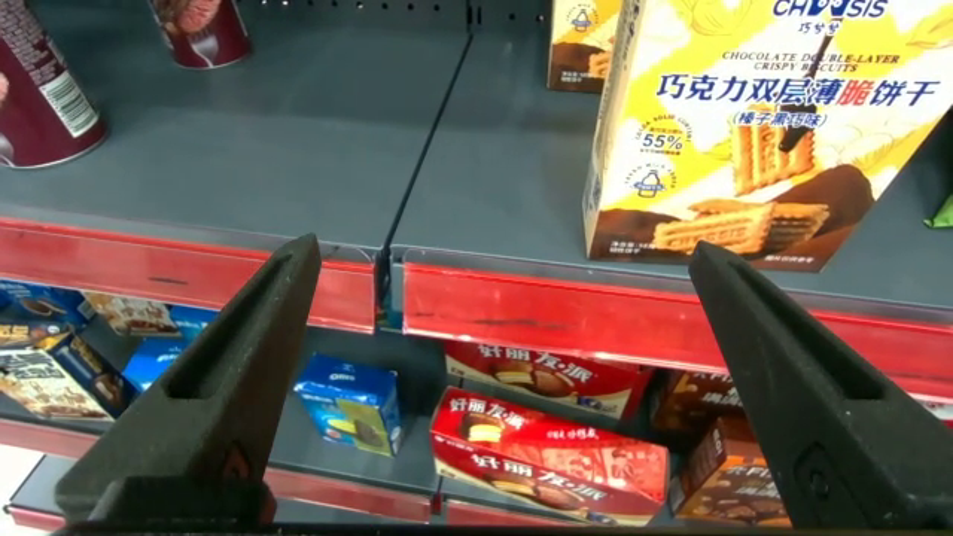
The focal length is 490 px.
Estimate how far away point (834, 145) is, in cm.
19.5
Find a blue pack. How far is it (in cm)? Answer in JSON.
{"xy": [157, 352], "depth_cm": 54.9}
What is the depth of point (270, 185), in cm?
30.2
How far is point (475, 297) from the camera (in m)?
0.258
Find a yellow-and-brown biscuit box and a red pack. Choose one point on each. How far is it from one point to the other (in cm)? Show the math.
Yellow-and-brown biscuit box: pixel (779, 97), depth ≈ 18.2 cm
Red pack: pixel (584, 471), depth ≈ 49.1 cm
Difference in the image plane ≈ 27.1 cm
Depth difference = 49.1 - 18.2 = 30.9 cm
Distance = sqrt(difference in the image plane^2 + depth difference^2) = sqrt(27.1^2 + 30.9^2) = 41.1 cm
